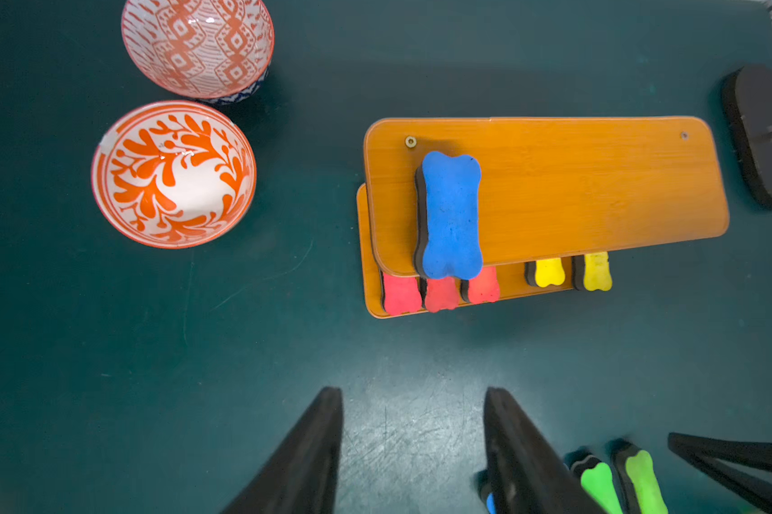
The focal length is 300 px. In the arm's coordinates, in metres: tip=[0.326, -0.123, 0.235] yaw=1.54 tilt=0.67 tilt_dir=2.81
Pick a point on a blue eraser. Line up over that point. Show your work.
Blue eraser: at (447, 176)
Going straight down, the gripper lands at: (364, 325)
Error right in the image ~ 0.035 m
Error up in the image ~ 0.095 m
Image right, in the arm's axes = (cos(yaw), sin(yaw)) = (cos(1.54), sin(1.54)) = (0.031, 1.000)
Image up, in the arm's axes = (-sin(yaw), cos(yaw)) = (-1.000, 0.031)
Move = error right * image right + error up * image up = 0.035 * (0.031, 1.000) + 0.095 * (-1.000, 0.031) = (-0.094, 0.038) m
Goal = tip + move = (0.326, -0.123) + (-0.094, 0.038) = (0.232, -0.085) m
Length of the move = sqrt((-0.094)**2 + 0.038**2) = 0.101 m
Lined up already (within 0.02 m)? 0.101 >= 0.02, so no
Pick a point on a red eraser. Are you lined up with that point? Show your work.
Red eraser: at (402, 298)
Going straight down, the gripper lands at: (364, 325)
Error right in the image ~ 0.034 m
Error up in the image ~ 0.026 m
Image right, in the arm's axes = (cos(yaw), sin(yaw)) = (cos(1.54), sin(1.54)) = (0.031, 1.000)
Image up, in the arm's axes = (-sin(yaw), cos(yaw)) = (-1.000, 0.031)
Move = error right * image right + error up * image up = 0.034 * (0.031, 1.000) + 0.026 * (-1.000, 0.031) = (-0.025, 0.035) m
Goal = tip + move = (0.326, -0.123) + (-0.025, 0.035) = (0.301, -0.088) m
Length of the move = sqrt((-0.025)**2 + 0.035**2) = 0.043 m
Lined up (within 0.02 m)? 0.043 >= 0.02, so no
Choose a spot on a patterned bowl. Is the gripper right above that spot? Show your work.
Patterned bowl: at (197, 30)
Going straight down, the gripper lands at: (364, 325)
Error right in the image ~ -0.166 m
Error up in the image ~ 0.266 m
Image right, in the arm's axes = (cos(yaw), sin(yaw)) = (cos(1.54), sin(1.54)) = (0.031, 1.000)
Image up, in the arm's axes = (-sin(yaw), cos(yaw)) = (-1.000, 0.031)
Move = error right * image right + error up * image up = -0.166 * (0.031, 1.000) + 0.266 * (-1.000, 0.031) = (-0.271, -0.158) m
Goal = tip + move = (0.326, -0.123) + (-0.271, -0.158) = (0.055, -0.281) m
Length of the move = sqrt((-0.271)**2 + (-0.158)**2) = 0.314 m
Lined up (within 0.02 m)? 0.314 >= 0.02, so no
